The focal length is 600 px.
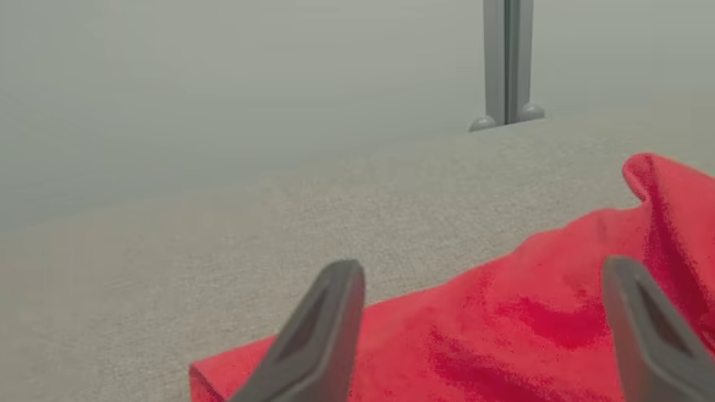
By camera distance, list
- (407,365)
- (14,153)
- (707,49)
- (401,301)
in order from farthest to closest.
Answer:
(707,49) → (14,153) → (401,301) → (407,365)

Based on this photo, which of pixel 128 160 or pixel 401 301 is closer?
pixel 401 301

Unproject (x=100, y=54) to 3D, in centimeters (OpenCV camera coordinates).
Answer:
(-24.8, -14.5, 67.1)

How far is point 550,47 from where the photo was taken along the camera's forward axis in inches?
30.56

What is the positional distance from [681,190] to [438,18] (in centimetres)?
52.8

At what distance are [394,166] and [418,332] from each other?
0.759ft

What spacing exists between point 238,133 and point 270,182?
0.291 meters

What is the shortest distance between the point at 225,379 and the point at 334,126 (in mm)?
527

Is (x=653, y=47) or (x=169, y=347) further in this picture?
(x=653, y=47)

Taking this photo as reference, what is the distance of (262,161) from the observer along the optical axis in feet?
2.492

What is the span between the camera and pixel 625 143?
0.426 meters

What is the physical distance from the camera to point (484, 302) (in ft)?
0.851

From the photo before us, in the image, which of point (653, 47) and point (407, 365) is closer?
point (407, 365)

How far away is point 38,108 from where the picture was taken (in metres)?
0.684

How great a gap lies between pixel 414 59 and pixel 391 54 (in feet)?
0.098

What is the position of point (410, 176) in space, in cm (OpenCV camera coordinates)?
(3.9, -1.8, 43.2)

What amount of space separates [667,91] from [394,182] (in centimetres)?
62.0

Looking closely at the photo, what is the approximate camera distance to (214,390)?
0.263m

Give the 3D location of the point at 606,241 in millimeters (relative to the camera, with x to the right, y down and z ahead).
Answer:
(111, 18, 253)

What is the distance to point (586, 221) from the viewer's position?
10.64 inches

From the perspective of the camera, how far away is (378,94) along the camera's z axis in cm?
75.3

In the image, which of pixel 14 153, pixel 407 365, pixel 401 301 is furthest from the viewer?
pixel 14 153

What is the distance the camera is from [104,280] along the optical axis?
381mm
